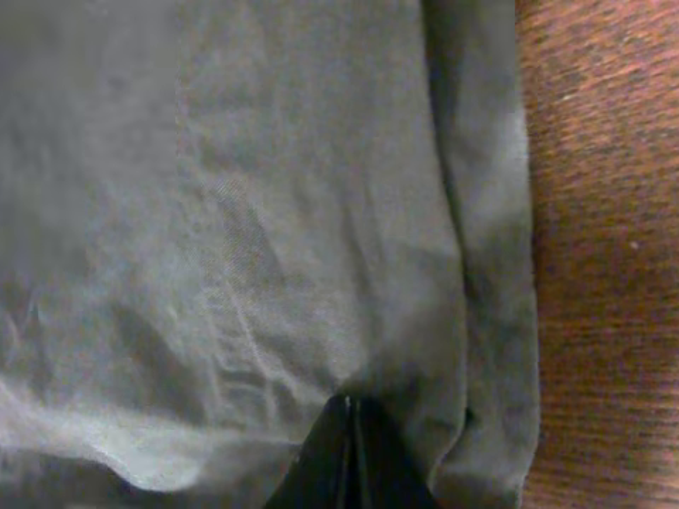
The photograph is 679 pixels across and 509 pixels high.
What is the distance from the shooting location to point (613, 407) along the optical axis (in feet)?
0.236

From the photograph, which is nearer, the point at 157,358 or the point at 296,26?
the point at 296,26

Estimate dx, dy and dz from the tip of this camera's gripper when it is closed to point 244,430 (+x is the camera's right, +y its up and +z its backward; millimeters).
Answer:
(-26, -9, -19)

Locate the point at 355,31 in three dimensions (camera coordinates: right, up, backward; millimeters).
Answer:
(3, 39, -80)

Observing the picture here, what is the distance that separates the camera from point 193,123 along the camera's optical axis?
104mm

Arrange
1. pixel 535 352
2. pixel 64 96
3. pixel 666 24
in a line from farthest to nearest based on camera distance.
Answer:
pixel 64 96 > pixel 535 352 > pixel 666 24

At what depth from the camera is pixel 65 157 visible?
0.428ft

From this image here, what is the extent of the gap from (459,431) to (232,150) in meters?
0.074

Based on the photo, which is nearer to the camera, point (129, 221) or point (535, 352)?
point (535, 352)

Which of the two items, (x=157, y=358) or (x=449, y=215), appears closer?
(x=449, y=215)

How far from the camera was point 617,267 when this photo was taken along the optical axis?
6.7 centimetres

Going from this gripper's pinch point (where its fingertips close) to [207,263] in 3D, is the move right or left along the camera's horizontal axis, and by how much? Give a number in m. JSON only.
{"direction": "left", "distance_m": 0.034}

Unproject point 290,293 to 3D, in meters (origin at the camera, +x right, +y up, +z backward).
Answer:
(-0.010, -0.008, -0.100)

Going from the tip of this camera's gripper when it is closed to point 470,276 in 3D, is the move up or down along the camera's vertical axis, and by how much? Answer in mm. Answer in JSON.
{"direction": "up", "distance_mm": 31}

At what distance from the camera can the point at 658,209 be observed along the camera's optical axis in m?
0.062

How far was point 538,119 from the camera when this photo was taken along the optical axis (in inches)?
2.70

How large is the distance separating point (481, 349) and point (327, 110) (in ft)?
0.174

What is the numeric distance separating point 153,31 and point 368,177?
0.195 ft

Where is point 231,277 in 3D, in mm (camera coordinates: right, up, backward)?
(-25, -5, -108)

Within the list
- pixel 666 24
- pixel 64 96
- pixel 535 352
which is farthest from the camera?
pixel 64 96

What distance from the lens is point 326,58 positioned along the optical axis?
8.4cm

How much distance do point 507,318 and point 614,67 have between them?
0.042m

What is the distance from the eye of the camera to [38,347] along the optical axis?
0.154 metres

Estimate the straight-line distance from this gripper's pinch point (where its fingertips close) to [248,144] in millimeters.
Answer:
62

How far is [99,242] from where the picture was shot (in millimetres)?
133

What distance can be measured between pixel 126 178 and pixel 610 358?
0.379 ft
